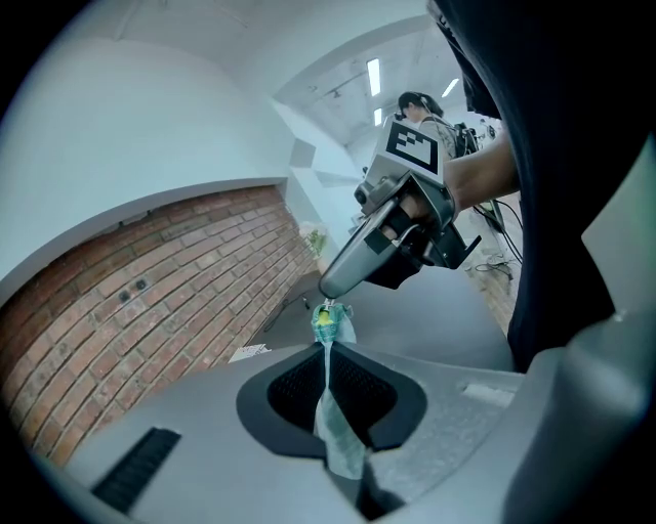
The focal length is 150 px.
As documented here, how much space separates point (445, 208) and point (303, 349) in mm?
156

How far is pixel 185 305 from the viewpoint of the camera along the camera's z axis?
441 millimetres

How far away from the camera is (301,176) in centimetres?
113.6

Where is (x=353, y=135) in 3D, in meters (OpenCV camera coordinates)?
(0.799, -3.875, 3.843)

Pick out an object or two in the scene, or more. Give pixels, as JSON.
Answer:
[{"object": "zipper pouch", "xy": [338, 439]}]

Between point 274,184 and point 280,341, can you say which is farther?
point 274,184

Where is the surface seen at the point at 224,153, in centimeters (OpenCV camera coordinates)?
(-52.8, -57.8, 61.6)

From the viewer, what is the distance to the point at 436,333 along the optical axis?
0.250 m

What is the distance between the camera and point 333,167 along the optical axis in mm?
2196

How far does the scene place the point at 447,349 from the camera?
0.209 m

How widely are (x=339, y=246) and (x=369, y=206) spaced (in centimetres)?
109.7

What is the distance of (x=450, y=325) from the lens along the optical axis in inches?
9.54

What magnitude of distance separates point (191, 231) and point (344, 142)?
511.9 cm

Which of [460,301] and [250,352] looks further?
[250,352]

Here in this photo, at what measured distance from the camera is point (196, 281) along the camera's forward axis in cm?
50.4

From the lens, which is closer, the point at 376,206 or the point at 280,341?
the point at 376,206

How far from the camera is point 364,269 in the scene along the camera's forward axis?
130 mm

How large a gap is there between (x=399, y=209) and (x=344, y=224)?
4.701 ft
